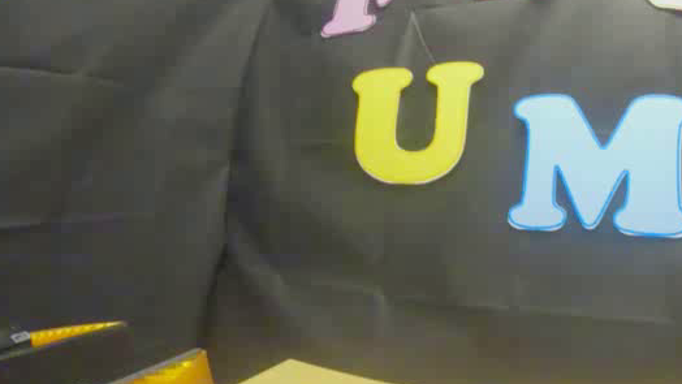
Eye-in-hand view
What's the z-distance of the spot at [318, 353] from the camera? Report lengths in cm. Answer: approximately 101.0 cm
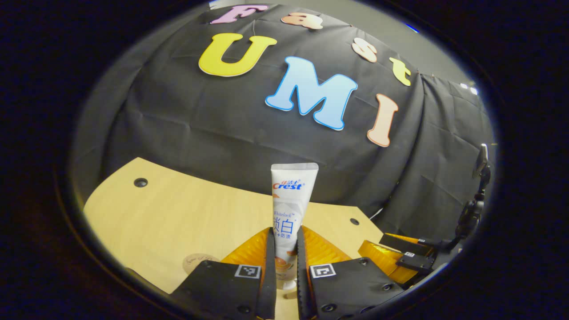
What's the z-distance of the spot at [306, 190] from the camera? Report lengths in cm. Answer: approximately 10.3 cm
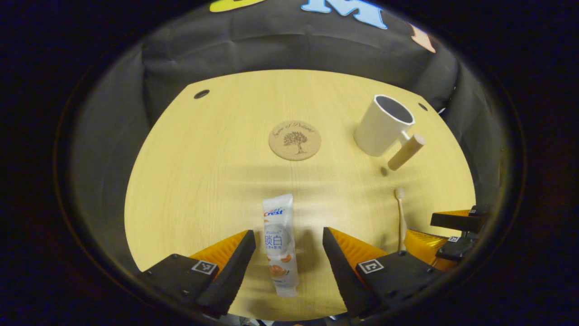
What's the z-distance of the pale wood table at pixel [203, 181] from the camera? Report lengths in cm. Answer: approximately 21.3 cm
